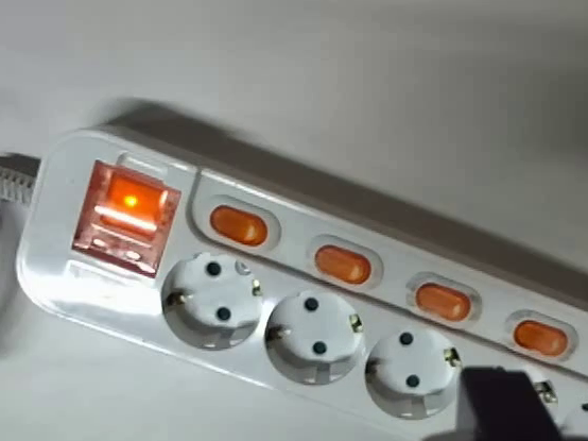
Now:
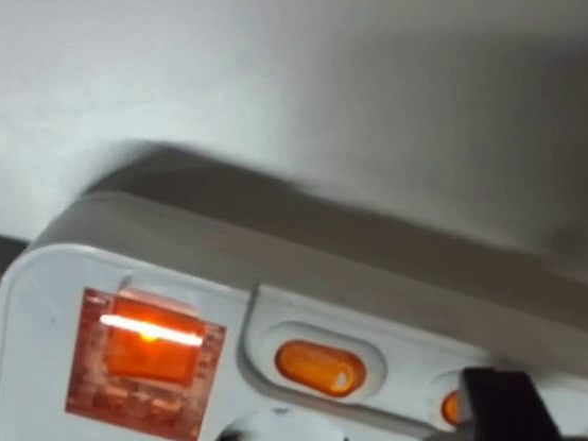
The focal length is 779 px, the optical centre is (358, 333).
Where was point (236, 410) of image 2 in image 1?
[183, 253]
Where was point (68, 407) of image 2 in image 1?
[73, 246]
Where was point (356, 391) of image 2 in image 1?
[261, 244]
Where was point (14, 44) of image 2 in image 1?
[64, 32]
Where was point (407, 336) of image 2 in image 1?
[293, 207]
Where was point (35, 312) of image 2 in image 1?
[62, 176]
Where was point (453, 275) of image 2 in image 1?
[330, 198]
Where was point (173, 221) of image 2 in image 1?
[152, 139]
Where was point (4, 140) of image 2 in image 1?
[48, 92]
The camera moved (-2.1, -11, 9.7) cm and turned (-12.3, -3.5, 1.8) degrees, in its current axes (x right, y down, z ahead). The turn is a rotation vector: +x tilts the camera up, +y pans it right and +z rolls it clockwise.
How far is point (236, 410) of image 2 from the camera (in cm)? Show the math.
Match in image 1: (183, 253)
Lens distortion: small
Without the rotation = (183, 253) rotated by (12.3, 3.5, -1.8) degrees = (221, 85)
Disparity in y = 85 - 410 = -325 px
Pixels from centre = 85 - 333 = -248 px
Depth = (focal length × move down - pixels from centre × move ahead) / disparity = (779 × (-11) - (-248) × 9.7) / (-325) = (-8569 - (-2405.6)) / (-325) = -6163.4 / (-325) = 19.0 cm
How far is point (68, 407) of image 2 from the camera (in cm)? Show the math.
Match in image 1: (73, 246)
Lens distortion: small
Without the rotation = (73, 246) rotated by (12.3, 3.5, -1.8) degrees = (109, 82)
Disparity in y = 82 - 407 = -325 px
Pixels from centre = 82 - 333 = -251 px
Depth = (focal length × move down - pixels from centre × move ahead) / disparity = (779 × (-11) - (-251) × 9.7) / (-325) = (-8569 - (-2434.7)) / (-325) = -6134.3 / (-325) = 18.9 cm
